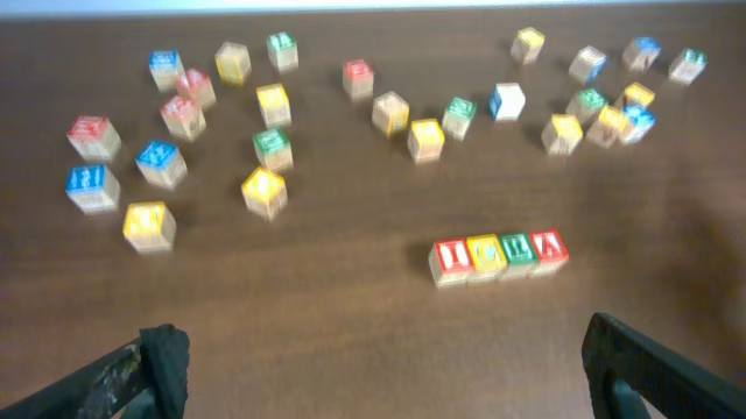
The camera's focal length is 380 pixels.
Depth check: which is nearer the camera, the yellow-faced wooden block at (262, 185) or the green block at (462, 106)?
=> Going with the yellow-faced wooden block.
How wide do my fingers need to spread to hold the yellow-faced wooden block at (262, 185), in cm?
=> I'd put it at 3.3cm.
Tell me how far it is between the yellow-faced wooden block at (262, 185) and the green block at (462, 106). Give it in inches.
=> 10.0in
